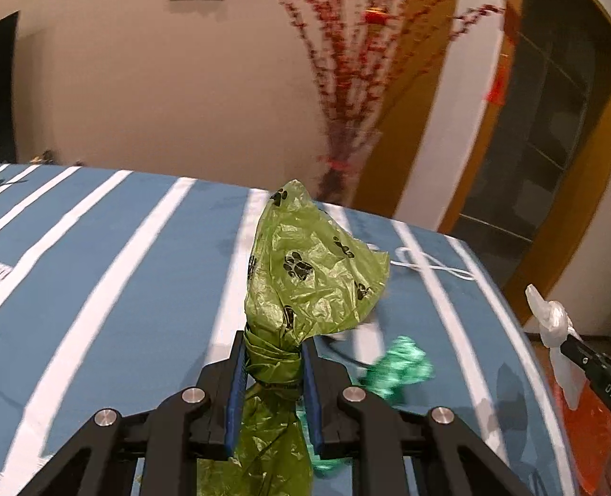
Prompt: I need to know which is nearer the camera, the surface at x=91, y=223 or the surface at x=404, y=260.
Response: The closer one is the surface at x=91, y=223.

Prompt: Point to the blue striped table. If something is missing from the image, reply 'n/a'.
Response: x=96, y=300

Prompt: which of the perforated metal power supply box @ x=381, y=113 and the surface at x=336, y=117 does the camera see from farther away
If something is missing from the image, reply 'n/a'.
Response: n/a

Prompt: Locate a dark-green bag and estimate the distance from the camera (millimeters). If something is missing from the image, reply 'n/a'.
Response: x=400, y=366, 222 mm

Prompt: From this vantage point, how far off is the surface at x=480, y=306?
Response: 384 mm.

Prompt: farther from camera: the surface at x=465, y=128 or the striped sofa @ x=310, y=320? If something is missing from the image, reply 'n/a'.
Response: n/a

